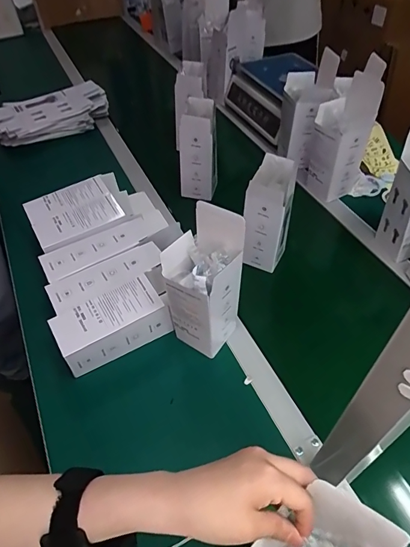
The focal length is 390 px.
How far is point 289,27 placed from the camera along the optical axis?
1.32m

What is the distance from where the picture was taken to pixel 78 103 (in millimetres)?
1045

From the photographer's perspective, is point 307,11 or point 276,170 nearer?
point 276,170

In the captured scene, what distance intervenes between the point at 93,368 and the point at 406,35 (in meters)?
1.50

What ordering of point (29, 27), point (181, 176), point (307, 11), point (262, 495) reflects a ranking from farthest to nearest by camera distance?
1. point (29, 27)
2. point (307, 11)
3. point (181, 176)
4. point (262, 495)

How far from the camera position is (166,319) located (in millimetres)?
619

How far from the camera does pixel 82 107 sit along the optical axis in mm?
1025

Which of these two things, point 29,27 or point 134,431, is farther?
point 29,27

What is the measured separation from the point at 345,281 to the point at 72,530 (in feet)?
2.46

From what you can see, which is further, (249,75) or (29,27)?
(29,27)

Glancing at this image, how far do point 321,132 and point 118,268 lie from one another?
18.85 inches

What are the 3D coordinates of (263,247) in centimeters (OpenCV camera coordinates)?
(10.3, -4.5, 68.9)

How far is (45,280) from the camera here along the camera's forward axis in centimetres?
64.5

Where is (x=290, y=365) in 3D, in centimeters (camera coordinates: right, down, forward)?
(16.9, 18.1, 76.8)

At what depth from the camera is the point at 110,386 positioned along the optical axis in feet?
1.99

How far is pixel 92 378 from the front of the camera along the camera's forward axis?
0.61m

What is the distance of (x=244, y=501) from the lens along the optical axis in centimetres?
27.5

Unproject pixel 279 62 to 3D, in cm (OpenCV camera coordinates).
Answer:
(19.8, -56.0, 102.8)

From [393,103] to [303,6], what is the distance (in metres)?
0.52

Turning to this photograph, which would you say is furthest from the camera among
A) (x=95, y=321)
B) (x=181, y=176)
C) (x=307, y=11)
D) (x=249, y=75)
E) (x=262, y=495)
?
(x=307, y=11)

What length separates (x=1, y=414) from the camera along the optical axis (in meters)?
1.00

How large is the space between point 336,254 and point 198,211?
51.0 centimetres

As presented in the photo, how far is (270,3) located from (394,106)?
2.061 feet
